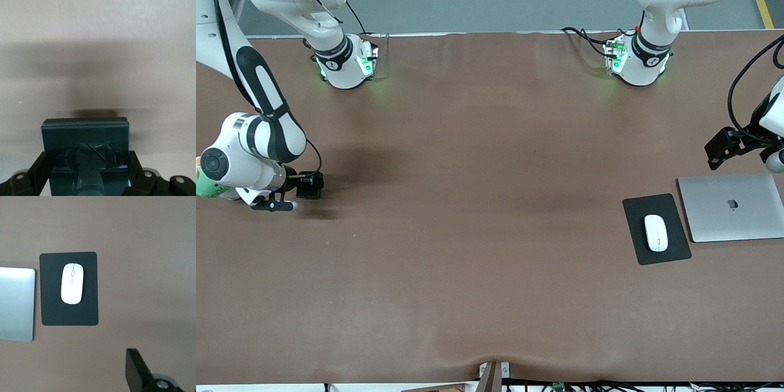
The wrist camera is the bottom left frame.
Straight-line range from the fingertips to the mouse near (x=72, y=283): 43.6 cm.
